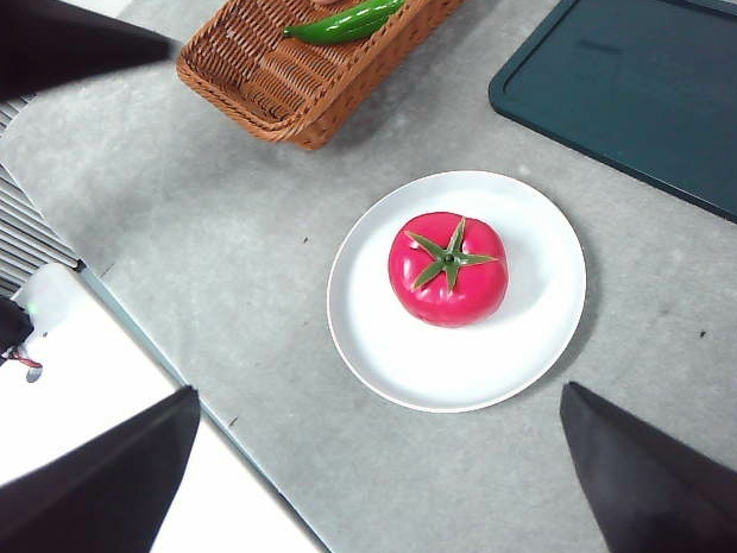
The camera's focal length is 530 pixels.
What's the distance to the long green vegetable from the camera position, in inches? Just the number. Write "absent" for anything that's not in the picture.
19.7
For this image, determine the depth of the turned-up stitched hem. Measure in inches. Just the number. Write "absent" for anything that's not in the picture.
absent
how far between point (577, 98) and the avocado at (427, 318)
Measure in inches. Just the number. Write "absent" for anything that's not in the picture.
absent
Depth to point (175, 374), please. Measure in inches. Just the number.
18.1
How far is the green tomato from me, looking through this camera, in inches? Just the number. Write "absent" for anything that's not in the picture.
absent
